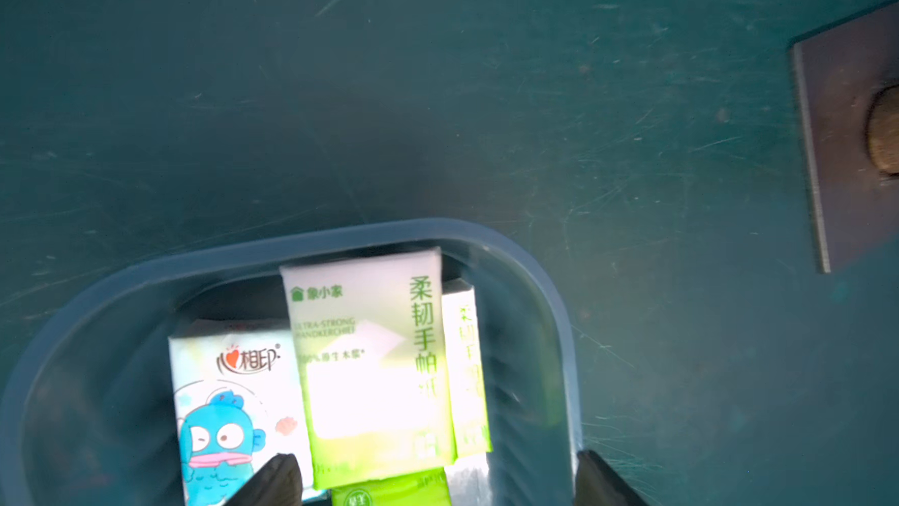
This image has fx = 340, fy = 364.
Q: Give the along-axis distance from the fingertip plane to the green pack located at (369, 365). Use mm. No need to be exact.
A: 25 millimetres.
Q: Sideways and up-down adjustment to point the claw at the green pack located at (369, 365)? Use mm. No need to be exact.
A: Left 23 millimetres, up 7 millimetres.
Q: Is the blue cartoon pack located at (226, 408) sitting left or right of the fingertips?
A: Left.
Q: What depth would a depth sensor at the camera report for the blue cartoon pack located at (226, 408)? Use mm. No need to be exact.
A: 133 millimetres.
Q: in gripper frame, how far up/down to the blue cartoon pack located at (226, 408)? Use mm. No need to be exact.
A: Down 20 millimetres.
